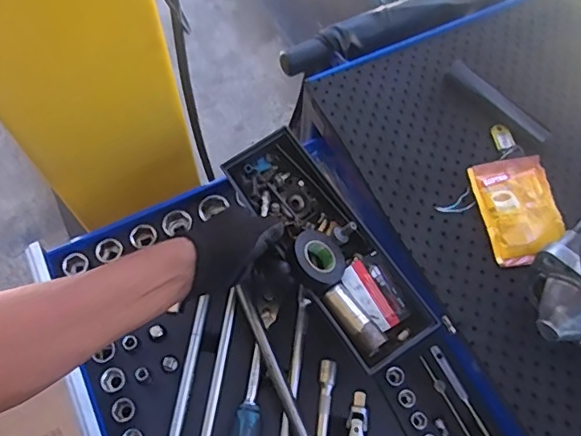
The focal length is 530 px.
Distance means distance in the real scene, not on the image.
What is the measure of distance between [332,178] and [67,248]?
0.346 m

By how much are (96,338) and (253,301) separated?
216 mm

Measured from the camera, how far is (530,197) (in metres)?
0.589

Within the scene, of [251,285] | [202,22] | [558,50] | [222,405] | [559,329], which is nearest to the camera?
[559,329]

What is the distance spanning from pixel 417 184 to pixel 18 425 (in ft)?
3.948

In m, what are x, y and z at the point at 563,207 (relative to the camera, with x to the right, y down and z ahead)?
(0.312, -0.012, 0.608)

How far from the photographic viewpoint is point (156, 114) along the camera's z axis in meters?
0.635

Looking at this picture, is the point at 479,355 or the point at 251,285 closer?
the point at 479,355

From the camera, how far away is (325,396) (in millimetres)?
579

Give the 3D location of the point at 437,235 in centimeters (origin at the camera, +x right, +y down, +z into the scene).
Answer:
(16.1, 1.9, 58.2)

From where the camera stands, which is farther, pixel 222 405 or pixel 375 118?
pixel 375 118

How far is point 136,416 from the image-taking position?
0.558 m

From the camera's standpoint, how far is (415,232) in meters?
0.583

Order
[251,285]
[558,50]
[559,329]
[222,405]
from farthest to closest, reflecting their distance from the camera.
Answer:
[558,50] → [251,285] → [222,405] → [559,329]

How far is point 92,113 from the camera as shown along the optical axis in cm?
59.4

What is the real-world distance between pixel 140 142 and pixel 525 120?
47.3 cm

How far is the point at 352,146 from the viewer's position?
617 mm

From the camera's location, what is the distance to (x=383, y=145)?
62.4cm

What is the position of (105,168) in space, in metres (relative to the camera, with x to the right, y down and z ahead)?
(-0.237, -0.063, 0.669)

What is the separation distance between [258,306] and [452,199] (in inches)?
10.10

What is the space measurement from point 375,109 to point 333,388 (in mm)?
333

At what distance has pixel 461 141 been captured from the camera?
0.632m

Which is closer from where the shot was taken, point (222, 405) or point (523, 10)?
point (222, 405)
